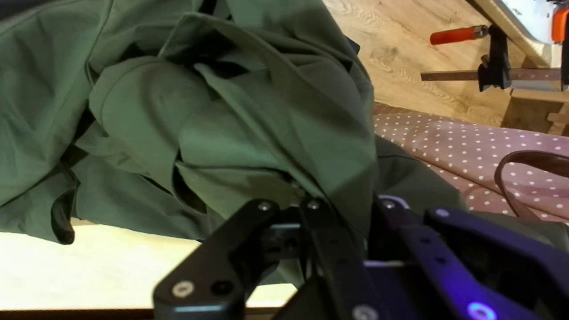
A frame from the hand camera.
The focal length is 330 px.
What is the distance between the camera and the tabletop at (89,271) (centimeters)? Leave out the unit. 52.0
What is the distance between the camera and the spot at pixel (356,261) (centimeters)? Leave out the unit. 8.9
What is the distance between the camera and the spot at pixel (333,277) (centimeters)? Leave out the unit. 8.1
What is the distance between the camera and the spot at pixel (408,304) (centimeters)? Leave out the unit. 8.2
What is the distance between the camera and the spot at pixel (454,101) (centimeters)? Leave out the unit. 144.5
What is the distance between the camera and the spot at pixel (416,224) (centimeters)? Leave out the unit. 11.2
